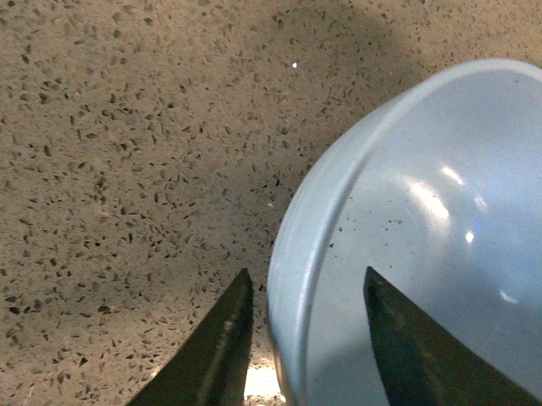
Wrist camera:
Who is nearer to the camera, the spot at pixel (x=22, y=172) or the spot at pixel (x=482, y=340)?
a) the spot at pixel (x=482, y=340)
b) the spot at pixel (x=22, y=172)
b
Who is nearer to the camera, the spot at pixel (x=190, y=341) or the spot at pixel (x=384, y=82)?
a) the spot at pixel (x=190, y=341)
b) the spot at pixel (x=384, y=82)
a
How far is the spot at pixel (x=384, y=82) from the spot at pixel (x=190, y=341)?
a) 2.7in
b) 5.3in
b
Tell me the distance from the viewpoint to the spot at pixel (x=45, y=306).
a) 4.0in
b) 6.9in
a
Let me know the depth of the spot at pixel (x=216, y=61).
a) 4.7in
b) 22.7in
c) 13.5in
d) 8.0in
a
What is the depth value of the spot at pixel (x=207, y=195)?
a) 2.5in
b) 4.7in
b
